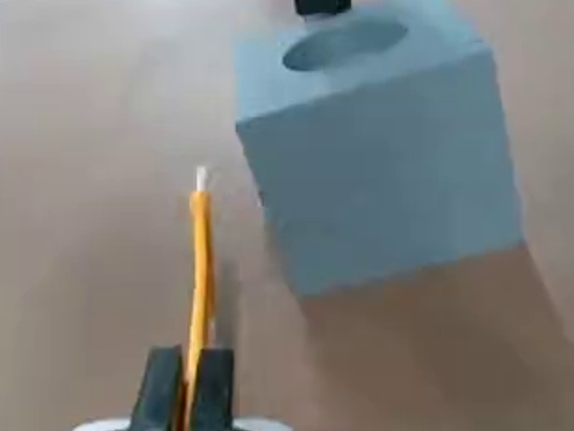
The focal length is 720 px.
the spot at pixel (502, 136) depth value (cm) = 25.1
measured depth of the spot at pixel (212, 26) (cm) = 68.9
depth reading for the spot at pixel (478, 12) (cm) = 50.7
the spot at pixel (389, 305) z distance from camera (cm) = 26.8
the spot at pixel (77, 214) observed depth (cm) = 40.9
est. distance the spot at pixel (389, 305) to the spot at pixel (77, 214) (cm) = 21.3
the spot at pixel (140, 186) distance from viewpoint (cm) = 41.6
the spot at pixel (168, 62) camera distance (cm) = 62.4
